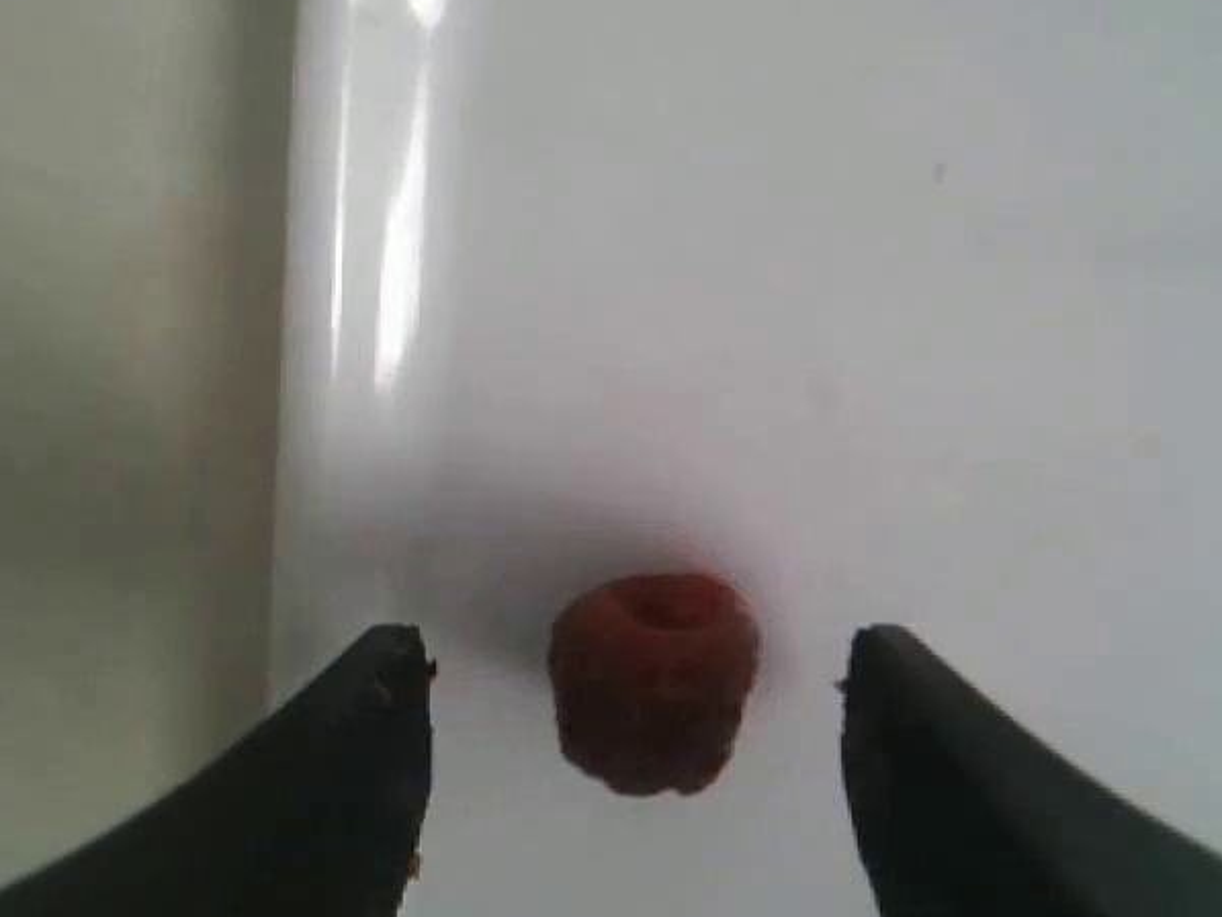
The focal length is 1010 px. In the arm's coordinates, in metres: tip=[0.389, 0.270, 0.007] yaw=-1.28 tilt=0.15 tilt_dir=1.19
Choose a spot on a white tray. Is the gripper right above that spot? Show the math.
White tray: at (852, 289)
Where the gripper would land: (645, 702)
Gap right in the picture ≈ 0.023 m
Gap up in the picture ≈ 0.048 m
Picture right, in the arm's axes = (cos(yaw), sin(yaw)) = (cos(-1.28), sin(-1.28)) = (0.287, -0.958)
Picture up, in the arm's axes = (-sin(yaw), cos(yaw)) = (0.958, 0.287)
Move = gap right · picture right + gap up · picture up = 0.023 · (0.287, -0.958) + 0.048 · (0.958, 0.287) = (0.053, -0.008) m
Goal = tip + move = (0.389, 0.270) + (0.053, -0.008) = (0.442, 0.262) m
Distance to move = √(0.053² + (-0.008)²) = 0.054 m
Lined up (within 0.02 m)? 0.054 ≥ 0.02, so no
